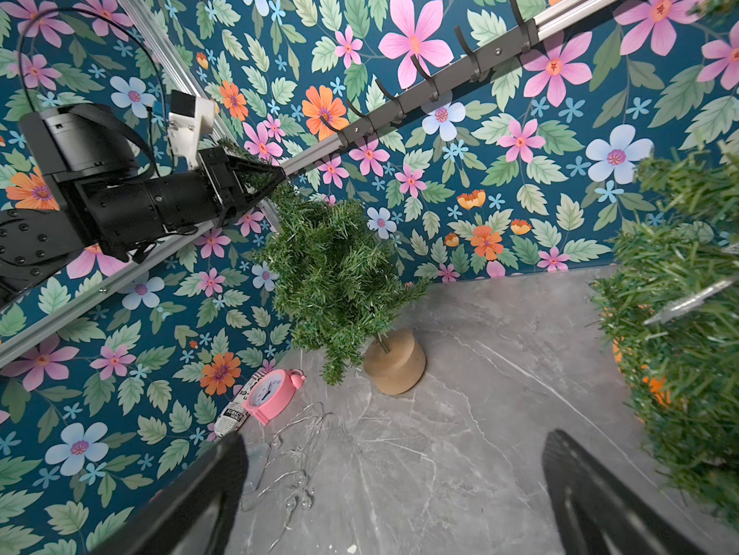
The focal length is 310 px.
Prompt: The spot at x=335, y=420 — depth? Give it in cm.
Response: 61.0cm

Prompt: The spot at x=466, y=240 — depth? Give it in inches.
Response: 27.0in

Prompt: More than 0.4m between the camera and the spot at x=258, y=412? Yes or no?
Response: yes

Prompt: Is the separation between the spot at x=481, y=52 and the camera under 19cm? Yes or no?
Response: no

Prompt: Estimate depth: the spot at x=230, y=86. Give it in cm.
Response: 77.6cm

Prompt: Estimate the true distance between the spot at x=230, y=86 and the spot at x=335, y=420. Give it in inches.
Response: 30.3in

